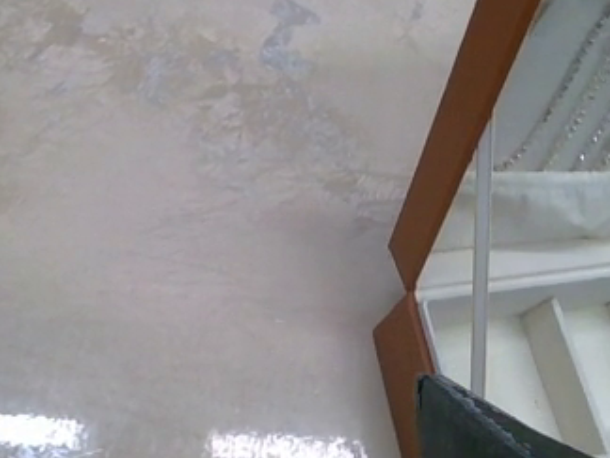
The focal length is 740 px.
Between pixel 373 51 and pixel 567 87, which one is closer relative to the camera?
pixel 567 87

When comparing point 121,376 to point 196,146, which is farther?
point 196,146

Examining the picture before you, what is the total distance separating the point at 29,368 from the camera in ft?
1.142

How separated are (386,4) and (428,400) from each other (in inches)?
15.44

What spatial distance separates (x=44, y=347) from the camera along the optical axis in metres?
0.354

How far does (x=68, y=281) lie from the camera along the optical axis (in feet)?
1.215

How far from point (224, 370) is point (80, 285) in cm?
8.7

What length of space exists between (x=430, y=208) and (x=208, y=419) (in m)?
0.150

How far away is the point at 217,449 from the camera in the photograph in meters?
0.350

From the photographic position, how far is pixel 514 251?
0.357 m

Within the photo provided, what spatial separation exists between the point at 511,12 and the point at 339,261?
193mm

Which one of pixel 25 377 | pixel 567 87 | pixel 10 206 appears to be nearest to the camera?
pixel 567 87

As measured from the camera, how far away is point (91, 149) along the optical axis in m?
0.405

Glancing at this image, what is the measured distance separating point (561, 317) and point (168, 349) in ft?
0.647

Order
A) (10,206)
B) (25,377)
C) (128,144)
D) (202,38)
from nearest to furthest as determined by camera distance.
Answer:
(25,377)
(10,206)
(128,144)
(202,38)

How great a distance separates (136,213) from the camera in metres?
0.394

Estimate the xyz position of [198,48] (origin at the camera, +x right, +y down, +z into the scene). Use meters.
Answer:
(-0.065, -0.109, 0.447)

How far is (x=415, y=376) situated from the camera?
33.7cm

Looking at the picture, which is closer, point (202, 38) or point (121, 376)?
point (121, 376)

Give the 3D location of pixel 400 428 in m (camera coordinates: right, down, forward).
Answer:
(0.046, 0.098, 0.359)

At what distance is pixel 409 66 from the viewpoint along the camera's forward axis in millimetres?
471

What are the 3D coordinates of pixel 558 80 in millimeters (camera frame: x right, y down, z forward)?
(95, -56, 289)

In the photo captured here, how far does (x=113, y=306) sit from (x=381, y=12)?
258 millimetres
